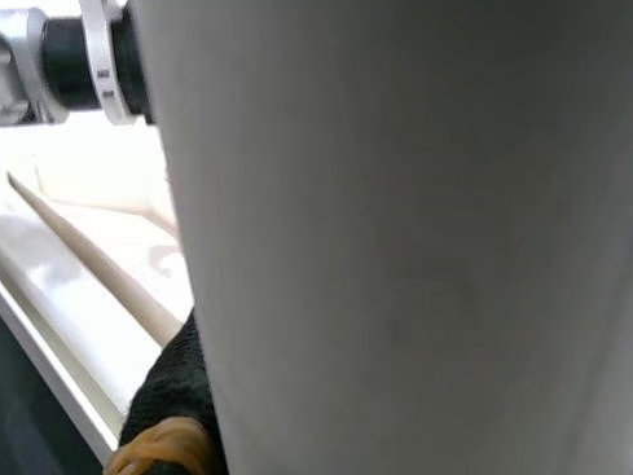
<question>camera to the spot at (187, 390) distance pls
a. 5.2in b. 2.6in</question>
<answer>b</answer>
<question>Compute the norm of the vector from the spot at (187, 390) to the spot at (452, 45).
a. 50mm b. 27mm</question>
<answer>a</answer>
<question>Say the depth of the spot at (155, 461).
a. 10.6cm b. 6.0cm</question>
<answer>b</answer>
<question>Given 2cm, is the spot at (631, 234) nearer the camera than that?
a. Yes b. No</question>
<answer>b</answer>
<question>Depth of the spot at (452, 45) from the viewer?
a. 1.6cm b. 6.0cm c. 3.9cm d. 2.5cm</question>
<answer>c</answer>
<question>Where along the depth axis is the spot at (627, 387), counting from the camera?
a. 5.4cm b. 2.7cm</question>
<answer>a</answer>
